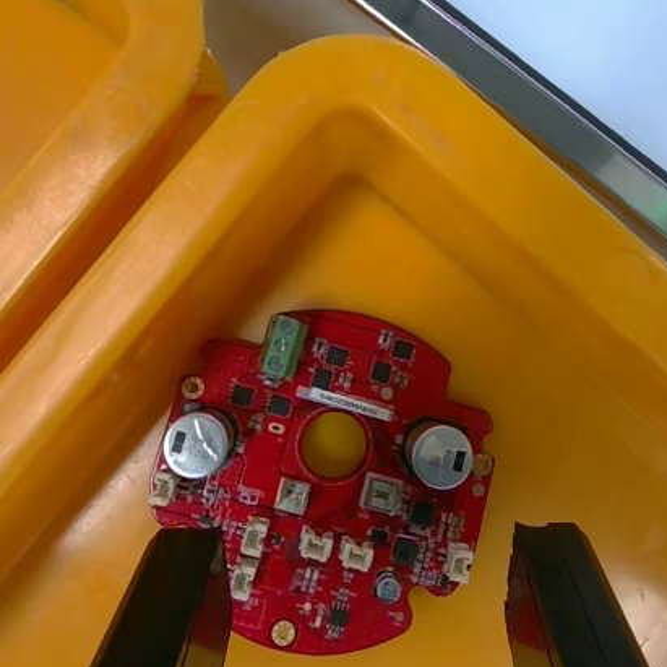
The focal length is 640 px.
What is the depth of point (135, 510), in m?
0.182
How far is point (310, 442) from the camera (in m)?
0.179
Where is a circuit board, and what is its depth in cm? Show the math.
Pixel: (327, 495)
Endpoints: (282, 651), (358, 314)
Span in pixels = √((358 − 282)² + (651 − 314)²) = 345 px
True span ≈ 9.1 cm
Depth = focal length × true span / span in pixels = 640 × 9.1 / 345 = 16.9 cm
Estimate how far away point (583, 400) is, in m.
0.190
